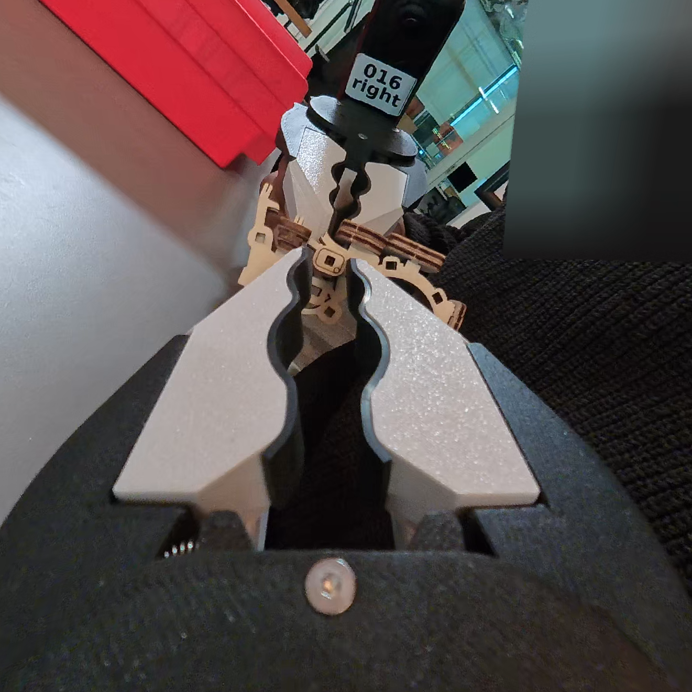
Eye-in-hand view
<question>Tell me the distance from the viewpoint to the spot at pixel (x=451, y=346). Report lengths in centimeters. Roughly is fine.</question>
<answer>About 9 centimeters</answer>
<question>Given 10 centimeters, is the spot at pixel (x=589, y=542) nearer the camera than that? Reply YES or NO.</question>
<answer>YES</answer>
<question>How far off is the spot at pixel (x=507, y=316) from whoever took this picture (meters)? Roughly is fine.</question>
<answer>About 0.23 meters</answer>
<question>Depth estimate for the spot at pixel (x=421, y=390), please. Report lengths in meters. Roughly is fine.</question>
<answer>About 0.08 meters</answer>
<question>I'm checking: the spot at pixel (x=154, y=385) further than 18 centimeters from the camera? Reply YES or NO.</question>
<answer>NO</answer>
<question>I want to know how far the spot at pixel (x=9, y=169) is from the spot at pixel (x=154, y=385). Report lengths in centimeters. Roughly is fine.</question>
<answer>About 16 centimeters</answer>
